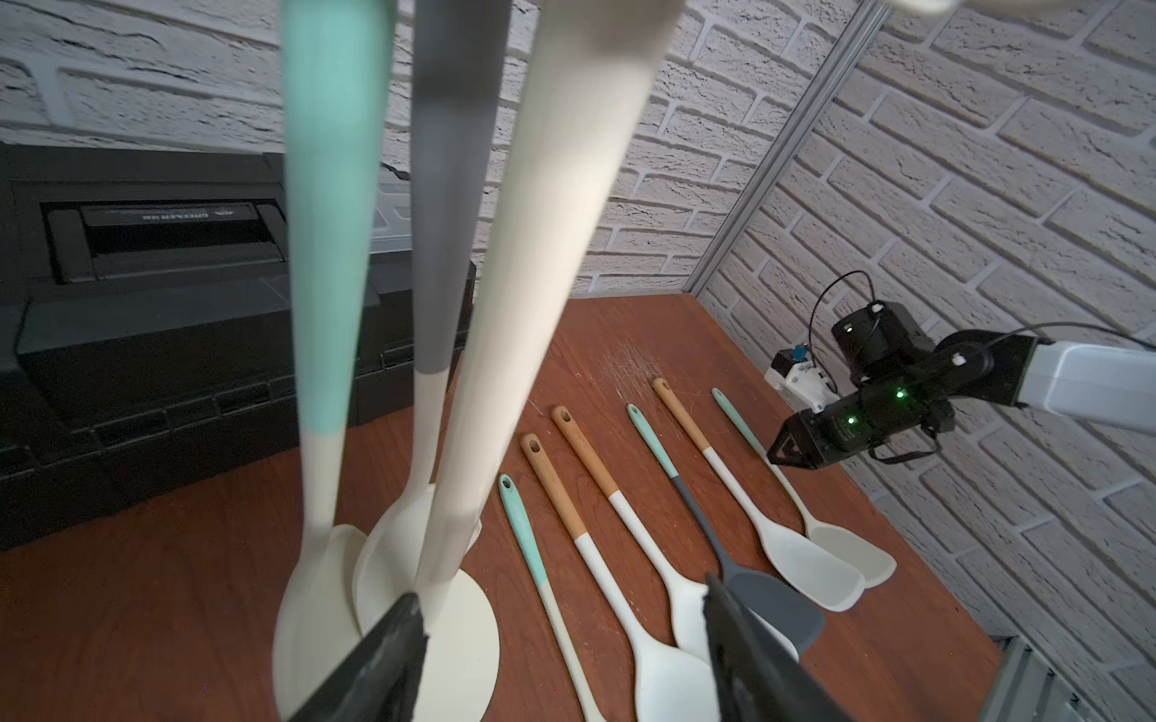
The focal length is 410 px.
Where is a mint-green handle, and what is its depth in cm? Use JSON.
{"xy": [632, 410], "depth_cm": 56.6}
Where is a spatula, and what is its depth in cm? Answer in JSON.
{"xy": [813, 570], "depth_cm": 48.4}
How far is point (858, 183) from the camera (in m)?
0.639
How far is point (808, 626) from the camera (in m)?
0.418
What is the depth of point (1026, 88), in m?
0.490
